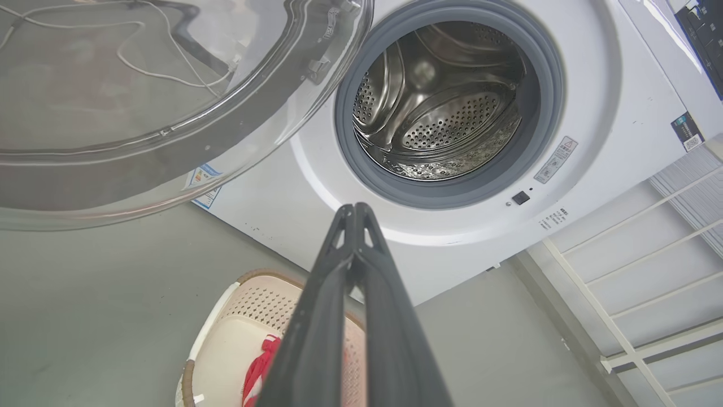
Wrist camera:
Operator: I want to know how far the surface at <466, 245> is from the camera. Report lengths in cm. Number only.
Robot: 54.9
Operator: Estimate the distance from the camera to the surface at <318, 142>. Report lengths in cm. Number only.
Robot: 48.7
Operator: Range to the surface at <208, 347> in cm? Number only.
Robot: 47.1
